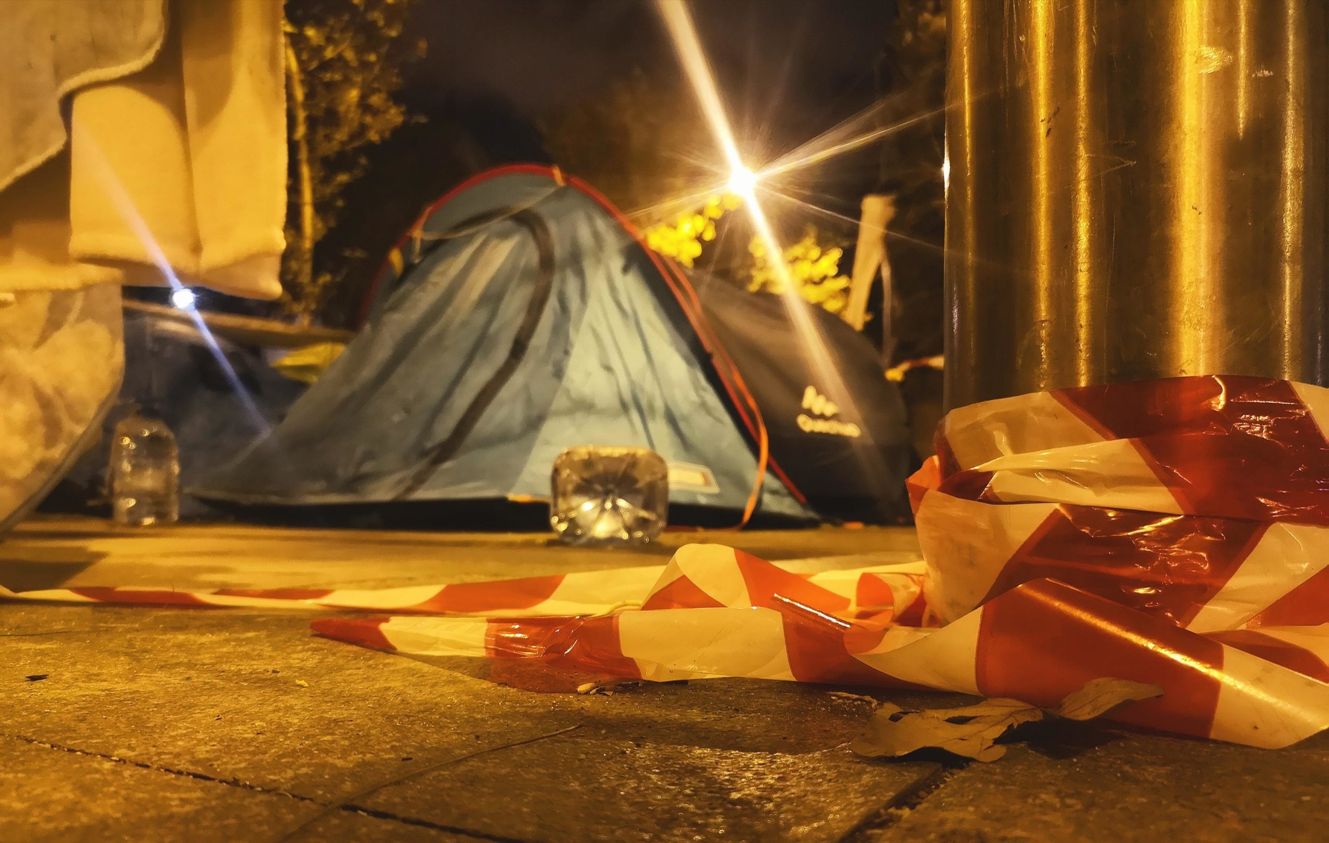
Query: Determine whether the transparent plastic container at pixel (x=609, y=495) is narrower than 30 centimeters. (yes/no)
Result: Yes.
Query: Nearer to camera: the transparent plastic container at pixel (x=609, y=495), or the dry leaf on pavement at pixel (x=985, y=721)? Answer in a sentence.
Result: Depth-wise, of the transparent plastic container at pixel (x=609, y=495) and the dry leaf on pavement at pixel (x=985, y=721), the nearer is the dry leaf on pavement.
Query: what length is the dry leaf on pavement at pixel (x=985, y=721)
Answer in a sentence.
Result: The span of the dry leaf on pavement at pixel (x=985, y=721) along its longest direction is 14.9 centimeters.
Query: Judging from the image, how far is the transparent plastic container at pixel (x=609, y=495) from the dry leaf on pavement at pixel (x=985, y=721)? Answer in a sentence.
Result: The distance separating the transparent plastic container at pixel (x=609, y=495) and the dry leaf on pavement at pixel (x=985, y=721) is roughly 79.6 centimeters.
